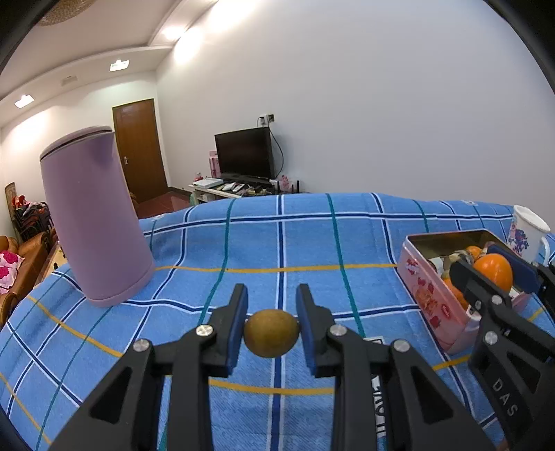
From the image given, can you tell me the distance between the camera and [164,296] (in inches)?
9.09

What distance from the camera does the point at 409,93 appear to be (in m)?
0.803

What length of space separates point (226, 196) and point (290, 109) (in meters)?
0.922

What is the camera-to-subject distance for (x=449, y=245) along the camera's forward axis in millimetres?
234

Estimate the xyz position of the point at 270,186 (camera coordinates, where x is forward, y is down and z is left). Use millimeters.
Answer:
(1669, -405, 5)

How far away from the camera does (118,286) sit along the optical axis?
0.224 metres

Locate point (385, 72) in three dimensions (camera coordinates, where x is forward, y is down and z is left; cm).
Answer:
(83.5, -97.8, -67.6)

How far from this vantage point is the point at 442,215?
0.886 ft

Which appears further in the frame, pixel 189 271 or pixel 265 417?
pixel 189 271

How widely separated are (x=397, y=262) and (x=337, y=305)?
0.408 ft

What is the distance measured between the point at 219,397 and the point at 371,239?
267mm

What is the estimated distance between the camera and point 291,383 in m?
0.136

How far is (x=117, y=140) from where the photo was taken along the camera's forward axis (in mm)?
2981

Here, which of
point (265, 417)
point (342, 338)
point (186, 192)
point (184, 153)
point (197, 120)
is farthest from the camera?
point (186, 192)

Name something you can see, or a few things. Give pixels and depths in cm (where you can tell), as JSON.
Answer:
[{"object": "blue checked cloth", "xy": [277, 243], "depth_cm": 29.6}, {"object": "small brown round fruit", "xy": [271, 333], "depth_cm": 9.2}, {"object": "tall lilac container", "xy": [91, 218], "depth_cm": 18.5}, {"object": "tin", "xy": [429, 295], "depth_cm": 16.8}, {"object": "white printed sheet", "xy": [378, 397]}]

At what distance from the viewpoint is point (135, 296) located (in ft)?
0.788

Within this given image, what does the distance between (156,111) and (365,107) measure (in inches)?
162.42

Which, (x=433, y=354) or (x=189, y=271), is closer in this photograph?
(x=433, y=354)
